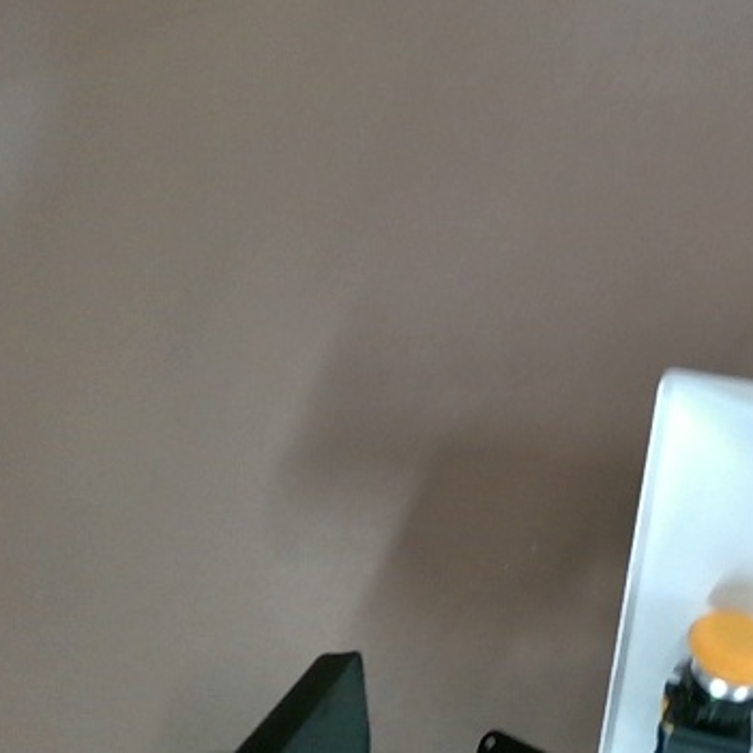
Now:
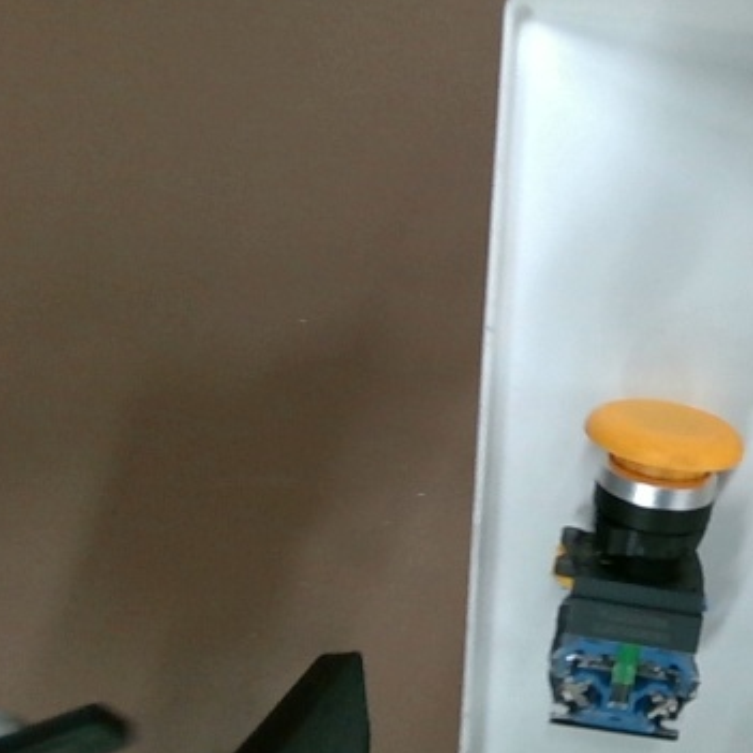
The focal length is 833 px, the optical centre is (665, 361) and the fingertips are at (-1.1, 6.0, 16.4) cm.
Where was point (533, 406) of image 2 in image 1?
[654, 608]
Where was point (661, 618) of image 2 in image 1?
out of view
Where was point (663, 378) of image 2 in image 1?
[734, 605]
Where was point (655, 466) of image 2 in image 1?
[726, 671]
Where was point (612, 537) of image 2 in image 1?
[699, 711]
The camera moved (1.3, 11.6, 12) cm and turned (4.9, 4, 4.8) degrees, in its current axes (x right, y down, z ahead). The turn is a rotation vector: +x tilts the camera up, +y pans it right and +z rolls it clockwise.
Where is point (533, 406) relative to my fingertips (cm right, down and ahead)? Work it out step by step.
Same point in image 1: (654, 608)
Lens distortion: small
With the camera's turn undone = (654, 608) rotated by (-4.9, -4, -4.8) degrees = (619, 691)
Shift in y = 691 - 406 = 285 px
Pixels from centre = 691 - 361 = 330 px
Depth = (focal length * move down - pixels from centre * move ahead) / shift = (833 * 11.6 - 330 * 12) / 285 = (9662.8 - 3960) / 285 = 5702.8 / 285 = 20.0 cm
Right of the camera = (x - centre x) * depth / focal length = (533 - 665) * 20.0 / 833 = -3.2 cm
Down from the camera = (y - centre y) * depth / focal length = (406 - 361) * 20.0 / 833 = 1.1 cm
From the fingertips = (right, down, depth) - fingertips = (-3.2, 1.1, 20.0) - (-1.1, 6.0, 16.4) = (-2.1, -4.9, 3.6) cm
Between the fingers? no
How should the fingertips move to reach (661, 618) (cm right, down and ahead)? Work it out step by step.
Same point in image 1: out of view, so can't triangulate
Depth ~ 18.4 cm
Right of the camera = (x - centre x) * depth / focal length = (661 - 665) * 18.4 / 833 = -0.1 cm
Down from the camera = (y - centre y) * depth / focal length = (618 - 361) * 18.4 / 833 = 5.7 cm
From the fingertips = (right, down, depth) - fingertips = (-0.1, 5.7, 18.4) - (-1.1, 6.0, 16.4) = (1.0, -0.3, 2.0) cm
Between the fingers? no
